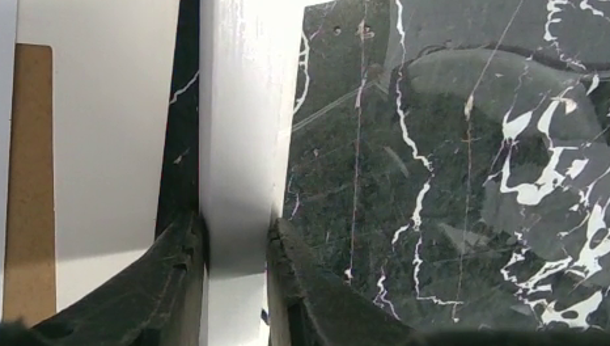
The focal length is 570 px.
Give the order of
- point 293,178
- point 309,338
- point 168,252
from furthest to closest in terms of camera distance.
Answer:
point 293,178
point 168,252
point 309,338

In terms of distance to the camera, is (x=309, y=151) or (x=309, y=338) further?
(x=309, y=151)

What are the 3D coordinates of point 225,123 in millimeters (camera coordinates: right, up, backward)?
(-18, 11, -124)

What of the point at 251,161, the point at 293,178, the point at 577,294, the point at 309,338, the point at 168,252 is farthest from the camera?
the point at 577,294

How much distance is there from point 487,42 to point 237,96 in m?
0.067

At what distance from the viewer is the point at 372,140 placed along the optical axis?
15.4 cm

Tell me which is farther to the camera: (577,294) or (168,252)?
(577,294)

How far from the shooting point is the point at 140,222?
141 millimetres

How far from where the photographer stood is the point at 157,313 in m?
0.082

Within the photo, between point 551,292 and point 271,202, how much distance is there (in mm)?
139

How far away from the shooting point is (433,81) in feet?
0.490

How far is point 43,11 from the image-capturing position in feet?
0.335

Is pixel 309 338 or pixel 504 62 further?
pixel 504 62

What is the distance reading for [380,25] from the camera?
134mm

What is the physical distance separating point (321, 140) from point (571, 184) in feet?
0.305

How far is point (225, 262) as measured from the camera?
0.473 feet

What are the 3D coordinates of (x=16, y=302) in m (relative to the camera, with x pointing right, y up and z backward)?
(-0.076, -0.034, -0.143)

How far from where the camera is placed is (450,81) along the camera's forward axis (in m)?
0.151

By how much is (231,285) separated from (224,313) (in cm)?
1.2

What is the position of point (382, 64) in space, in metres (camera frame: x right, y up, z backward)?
(0.019, 0.026, -0.141)

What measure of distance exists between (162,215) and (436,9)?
0.084 m

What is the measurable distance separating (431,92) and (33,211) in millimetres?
104

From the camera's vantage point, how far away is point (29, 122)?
0.377 feet
